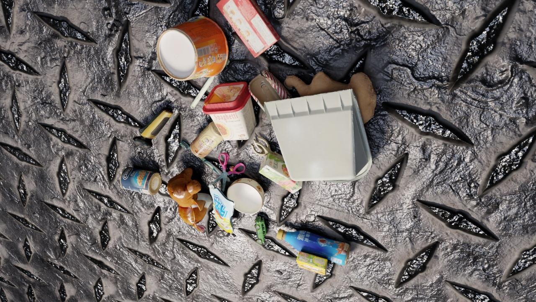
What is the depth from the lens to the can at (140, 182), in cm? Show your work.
Edge pixels: (120, 176), (161, 185)
Real size across the view ≈ 13.5 cm
Size in pixels = √((161 − 120)² + (185 − 176)²) = 42 px
Focal length ≈ 380 px
Depth = focal length × real size / size in pixels = 380 × 13.5 / 42 = 122.1 cm
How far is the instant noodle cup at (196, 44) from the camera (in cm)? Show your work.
Edge pixels: (156, 49), (228, 49)
Real size across the view ≈ 17.4 cm
Size in pixels = 228 − 156 = 72 px
Depth = focal length × real size / size in pixels = 380 × 17.4 / 72 = 91.8 cm
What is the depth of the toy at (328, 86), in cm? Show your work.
Edge pixels: (286, 77), (373, 115)
Real size across the view ≈ 22.5 cm
Size in pixels = √((373 − 286)² + (115 − 77)²) = 95 px
Depth = focal length × real size / size in pixels = 380 × 22.5 / 95 = 90.0 cm
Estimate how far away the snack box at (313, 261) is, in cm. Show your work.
Edge pixels: (296, 258), (326, 267)
Real size across the view ≈ 9.5 cm
Size in pixels = √((326 − 296)² + (267 − 258)²) = 31 px
Depth = focal length × real size / size in pixels = 380 × 9.5 / 31 = 116.5 cm
